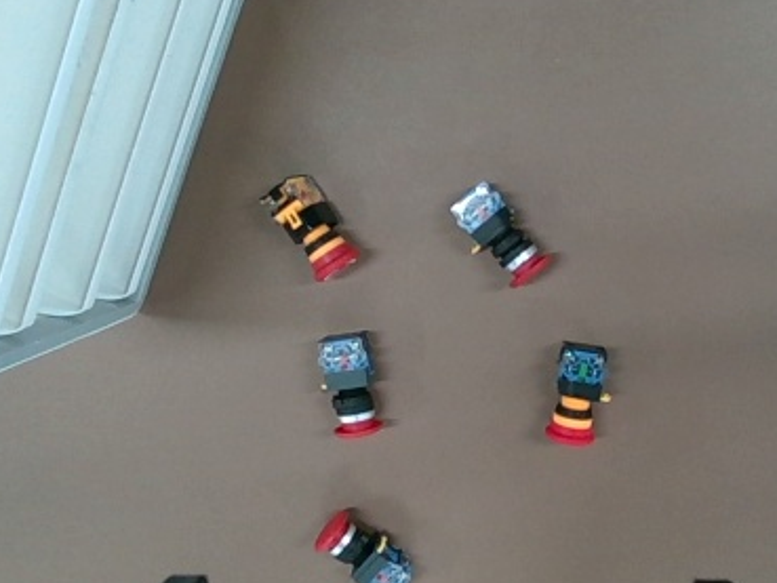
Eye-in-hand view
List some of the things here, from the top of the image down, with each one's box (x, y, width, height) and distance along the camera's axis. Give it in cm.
1. small toy robot: [261, 175, 99, 107]; 58.4 cm
2. small toy robot: [451, 181, 101, 107]; 59.0 cm
3. small toy robot: [318, 330, 65, 108]; 61.0 cm
4. small toy robot: [545, 341, 66, 105]; 60.7 cm

